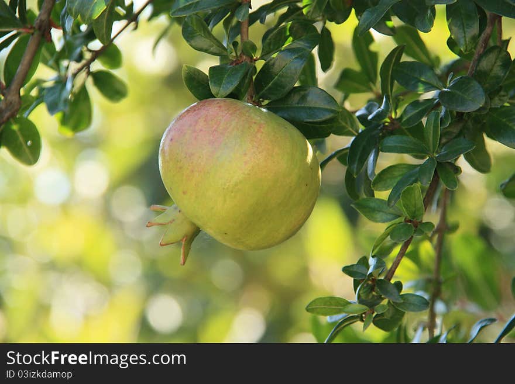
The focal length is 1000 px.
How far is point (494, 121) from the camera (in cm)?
46.7
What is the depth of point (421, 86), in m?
0.482
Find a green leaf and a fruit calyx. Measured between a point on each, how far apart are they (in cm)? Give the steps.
Green leaf: at (305, 105), depth: about 45.4 cm
Fruit calyx: at (175, 228), depth: about 46.4 cm
Gap in the image plane: about 8.2 cm
Depth gap = 46.4 - 45.4 = 1.0 cm
Total distance = sqrt(gap in the image plane^2 + depth gap^2) = sqrt(8.2^2 + 1.0^2) = 8.3 cm
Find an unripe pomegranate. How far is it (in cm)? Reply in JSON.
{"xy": [235, 176], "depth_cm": 42.3}
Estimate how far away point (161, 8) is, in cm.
59.3
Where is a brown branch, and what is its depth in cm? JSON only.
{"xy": [438, 264], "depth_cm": 59.5}
